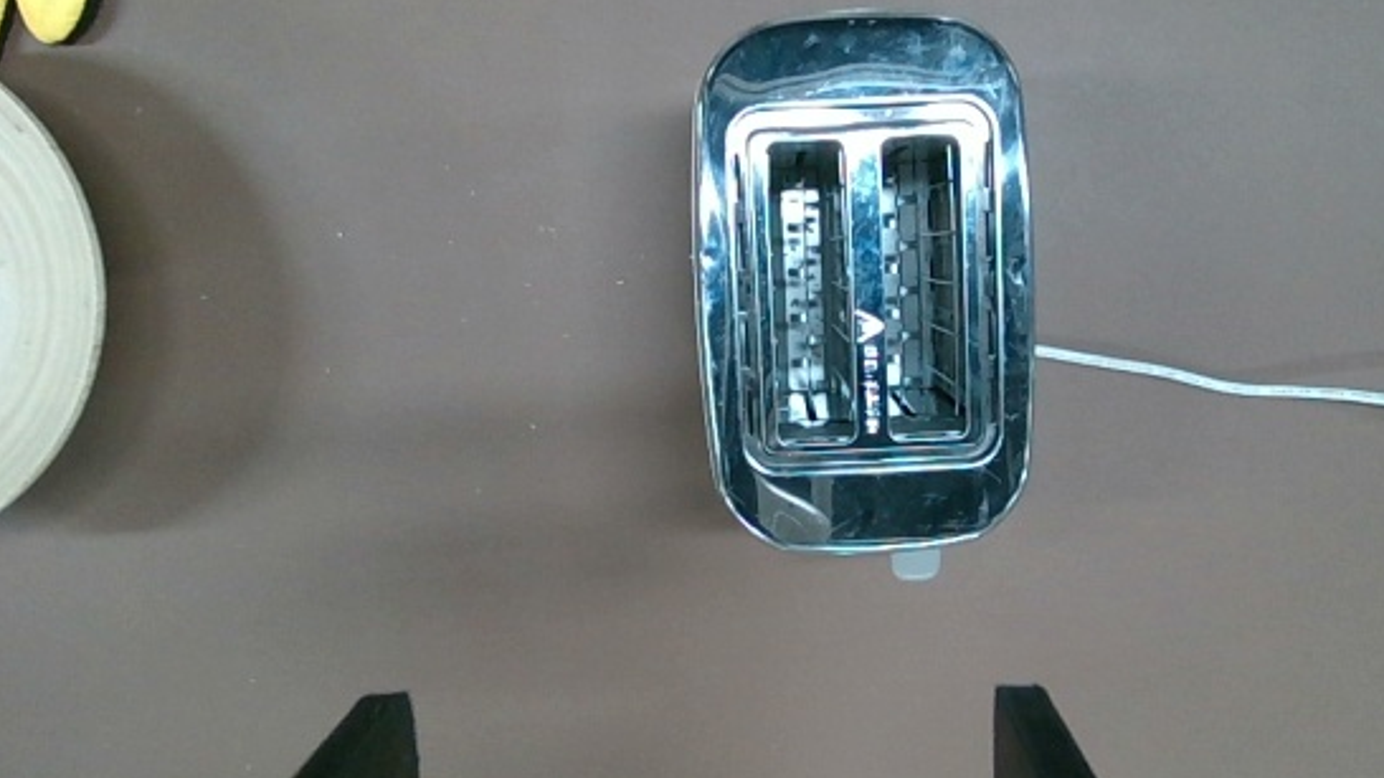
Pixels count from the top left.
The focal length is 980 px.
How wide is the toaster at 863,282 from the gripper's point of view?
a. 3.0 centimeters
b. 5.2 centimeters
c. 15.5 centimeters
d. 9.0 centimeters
c

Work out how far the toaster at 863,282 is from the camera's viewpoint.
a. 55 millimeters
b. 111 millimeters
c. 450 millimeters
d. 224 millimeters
c

